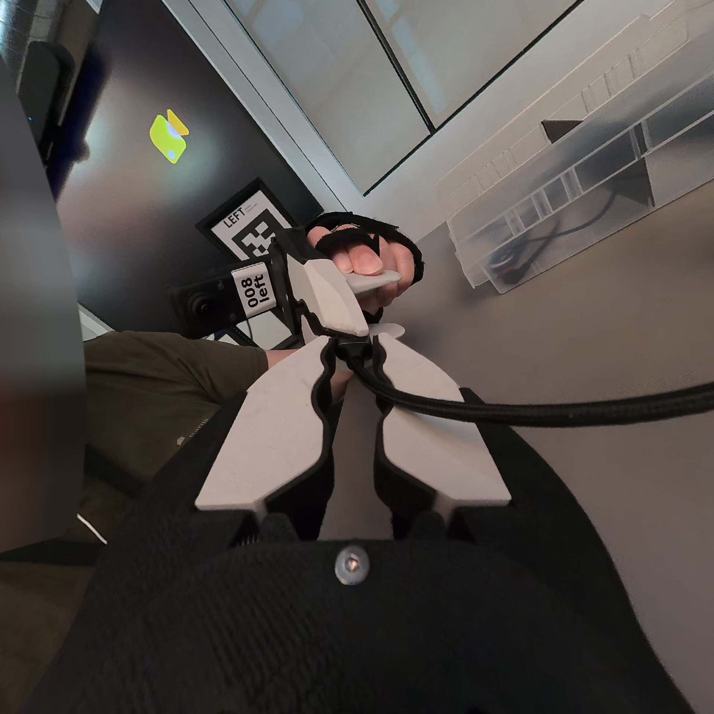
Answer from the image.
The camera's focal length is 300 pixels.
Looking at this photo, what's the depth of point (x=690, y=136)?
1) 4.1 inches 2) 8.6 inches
2
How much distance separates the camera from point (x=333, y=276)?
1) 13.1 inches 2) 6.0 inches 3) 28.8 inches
2
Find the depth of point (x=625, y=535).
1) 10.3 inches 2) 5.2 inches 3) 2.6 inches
2
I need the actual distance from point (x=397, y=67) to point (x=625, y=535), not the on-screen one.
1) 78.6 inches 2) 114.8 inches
2
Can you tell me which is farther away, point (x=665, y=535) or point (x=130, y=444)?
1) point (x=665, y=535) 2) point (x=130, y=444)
2
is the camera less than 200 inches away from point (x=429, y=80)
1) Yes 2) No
1
